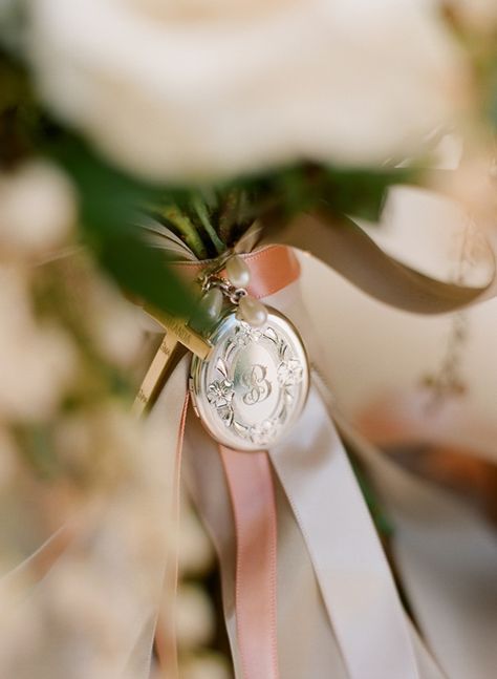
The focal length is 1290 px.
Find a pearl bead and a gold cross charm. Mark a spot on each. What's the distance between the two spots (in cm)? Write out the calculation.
Pearl bead: pixel (207, 310), depth: about 29.1 cm
Gold cross charm: pixel (168, 356), depth: about 30.9 cm
Gap across the image: about 1.5 cm
Depth gap = 30.9 - 29.1 = 1.8 cm
Total distance = sqrt(gap across the image^2 + depth gap^2) = sqrt(1.5^2 + 1.8^2) = 2.3 cm
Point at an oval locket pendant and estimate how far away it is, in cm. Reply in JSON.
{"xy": [251, 382], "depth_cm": 30.8}
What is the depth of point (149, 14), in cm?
18.5
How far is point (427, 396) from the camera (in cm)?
40.6
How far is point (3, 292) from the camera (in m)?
0.223
